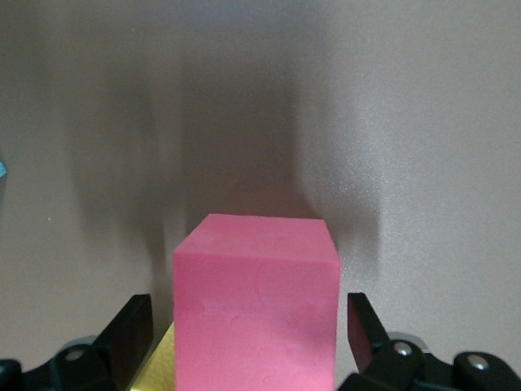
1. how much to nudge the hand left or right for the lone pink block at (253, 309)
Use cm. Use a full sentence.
Compared with the fingertips, the lone pink block at (253, 309) sits off to the side by 0.3cm right.
